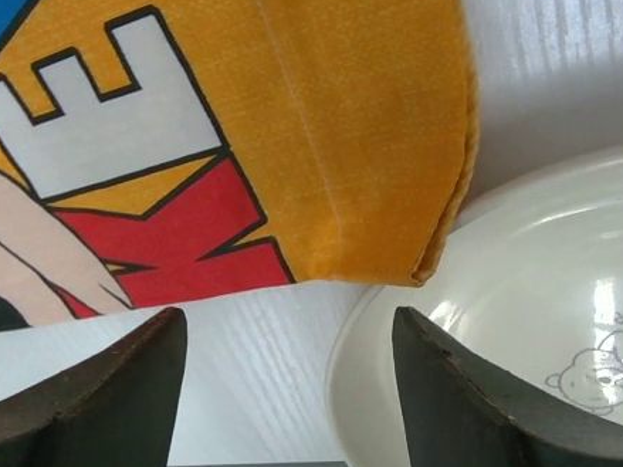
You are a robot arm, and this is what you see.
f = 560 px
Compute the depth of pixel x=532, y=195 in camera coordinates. Estimated at 15.8 centimeters.
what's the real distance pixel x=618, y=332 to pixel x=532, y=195 Close to 6.5 centimeters.
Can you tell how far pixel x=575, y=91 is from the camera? The camera is 14.0 centimeters from pixel x=575, y=91.
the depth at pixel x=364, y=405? Pixel x=364, y=405 sits about 20.9 centimeters away.
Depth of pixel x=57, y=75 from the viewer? 15.7 centimeters.
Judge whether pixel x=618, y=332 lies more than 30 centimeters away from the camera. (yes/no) no
